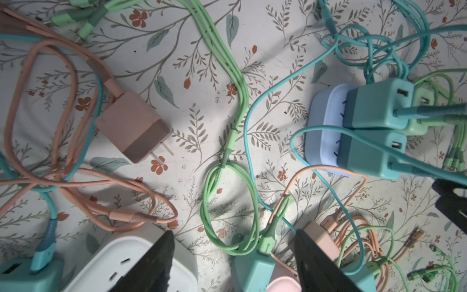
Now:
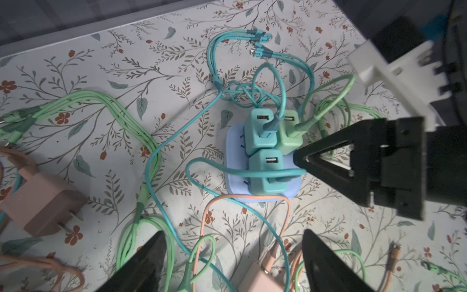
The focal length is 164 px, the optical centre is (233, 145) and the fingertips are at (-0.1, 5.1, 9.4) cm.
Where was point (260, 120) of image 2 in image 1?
[398, 95]
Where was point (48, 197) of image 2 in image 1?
[145, 124]
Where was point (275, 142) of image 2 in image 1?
[405, 125]
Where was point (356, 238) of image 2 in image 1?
[393, 218]
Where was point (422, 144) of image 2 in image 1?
out of view
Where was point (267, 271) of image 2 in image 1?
[329, 231]
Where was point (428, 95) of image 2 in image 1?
out of view
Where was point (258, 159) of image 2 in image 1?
[383, 141]
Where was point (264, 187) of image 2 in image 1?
[380, 171]
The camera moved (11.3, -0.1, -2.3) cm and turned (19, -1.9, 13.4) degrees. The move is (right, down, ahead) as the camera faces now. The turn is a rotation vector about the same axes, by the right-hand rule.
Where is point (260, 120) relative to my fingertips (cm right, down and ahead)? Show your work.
Match in image 1: (398, 95)
Lens distortion: small
With the camera's turn undone = (398, 95) rotated by (-19, 1.9, -13.4) degrees = (386, 114)
Parallax in x = 386 - 260 = 126 px
Pixels from centre = 386 - 233 = 153 px
Depth = (focal length * move right - pixels from centre * move ahead) / parallax = (164 * 11.3 - 153 * (-2.3)) / 126 = (1853.2 - (-351.9)) / 126 = 2205.1 / 126 = 17.5 cm
Right of the camera ~ 2.8 cm
Down from the camera ~ -2.5 cm
From the fingertips = (right, down, depth) - fingertips = (2.8, -2.5, 17.5) - (-0.1, 5.1, 9.4) = (2.9, -7.6, 8.1) cm
Between the fingers? no
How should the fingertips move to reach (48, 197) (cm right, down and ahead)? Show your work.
Match in image 1: (145, 124)
Lens distortion: small
With the camera's turn undone = (145, 124) rotated by (-19, 1.9, -13.4) degrees = (153, 199)
Parallax in x = 153 - 48 = 105 px
Pixels from centre = 153 - 233 = -80 px
Depth = (focal length * move right - pixels from centre * move ahead) / parallax = (164 * 11.3 - (-80) * (-2.3)) / 105 = (1853.2 - 184) / 105 = 1669.2 / 105 = 15.9 cm
Right of the camera ~ -18.0 cm
Down from the camera ~ 4.7 cm
From the fingertips = (right, down, depth) - fingertips = (-18.0, 4.7, 15.9) - (-0.1, 5.1, 9.4) = (-17.9, -0.4, 6.5) cm
Between the fingers? no
